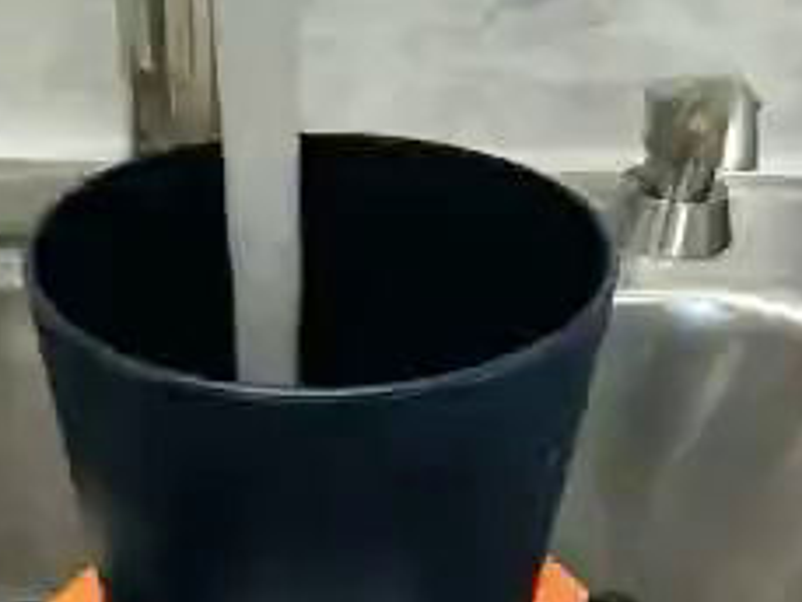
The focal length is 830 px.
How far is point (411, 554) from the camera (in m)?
0.09
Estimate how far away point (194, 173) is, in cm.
12.4
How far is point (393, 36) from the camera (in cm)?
37.4
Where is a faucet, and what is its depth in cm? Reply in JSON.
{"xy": [705, 120], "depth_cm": 30.7}
